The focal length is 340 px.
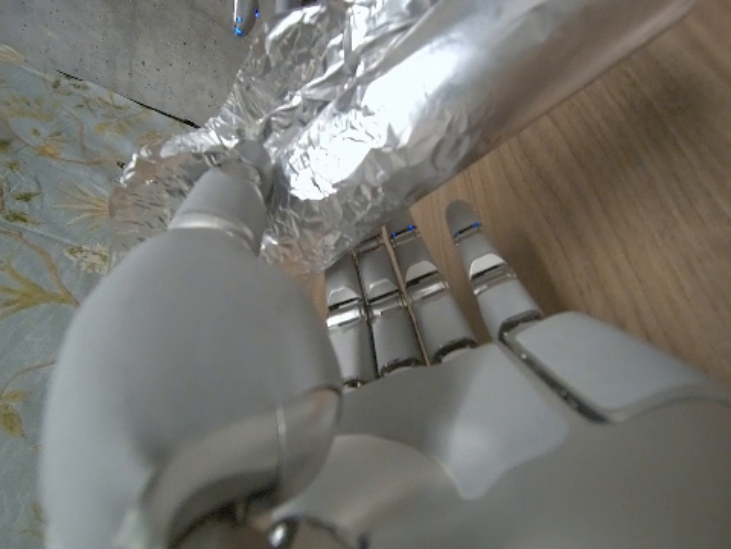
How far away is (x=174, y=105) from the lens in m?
0.937

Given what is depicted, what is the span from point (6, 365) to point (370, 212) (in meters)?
0.541

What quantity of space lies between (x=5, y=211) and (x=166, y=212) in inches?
24.54

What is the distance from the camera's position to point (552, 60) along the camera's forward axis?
0.291 ft

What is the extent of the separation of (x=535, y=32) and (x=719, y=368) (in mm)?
116

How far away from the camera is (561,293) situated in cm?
17.2

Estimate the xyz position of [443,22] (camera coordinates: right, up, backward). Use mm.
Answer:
(21, 62, -92)

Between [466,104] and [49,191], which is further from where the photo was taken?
[49,191]

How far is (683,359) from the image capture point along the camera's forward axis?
0.123 metres

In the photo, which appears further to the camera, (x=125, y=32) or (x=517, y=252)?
(x=125, y=32)

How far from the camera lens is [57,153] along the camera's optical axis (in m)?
0.632

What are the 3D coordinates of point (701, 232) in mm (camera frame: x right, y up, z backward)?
(126, 14, -131)

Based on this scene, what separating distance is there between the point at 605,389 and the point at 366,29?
10.5 cm

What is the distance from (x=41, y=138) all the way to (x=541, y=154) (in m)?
0.857

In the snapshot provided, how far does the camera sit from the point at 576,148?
192mm

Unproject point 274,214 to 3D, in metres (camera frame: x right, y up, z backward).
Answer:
(-0.031, 0.019, -0.114)

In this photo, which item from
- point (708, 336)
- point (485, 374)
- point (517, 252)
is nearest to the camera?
point (485, 374)

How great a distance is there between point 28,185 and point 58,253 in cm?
14.9

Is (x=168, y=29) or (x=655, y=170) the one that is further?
(x=168, y=29)

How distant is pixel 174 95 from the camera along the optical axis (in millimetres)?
924

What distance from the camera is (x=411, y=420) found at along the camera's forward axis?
62mm

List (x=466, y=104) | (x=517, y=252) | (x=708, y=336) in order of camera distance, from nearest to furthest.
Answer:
(x=466, y=104) < (x=708, y=336) < (x=517, y=252)

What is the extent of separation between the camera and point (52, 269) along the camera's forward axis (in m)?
0.497
